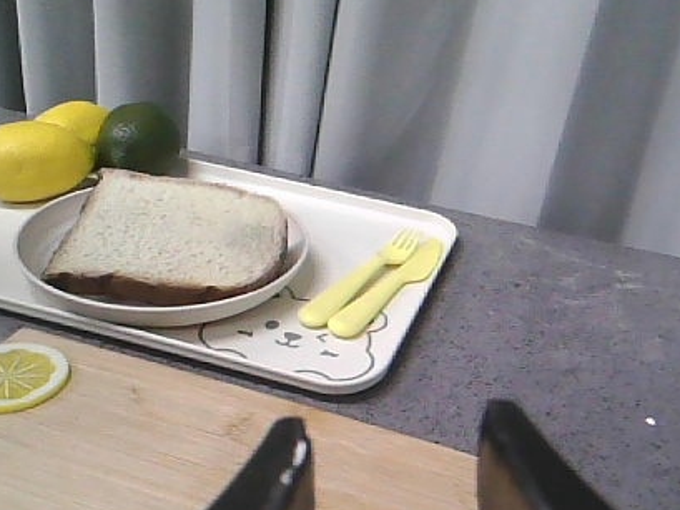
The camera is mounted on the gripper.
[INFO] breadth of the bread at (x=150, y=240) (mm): 137
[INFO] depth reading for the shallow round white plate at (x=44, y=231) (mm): 578
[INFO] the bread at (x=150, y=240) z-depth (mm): 533
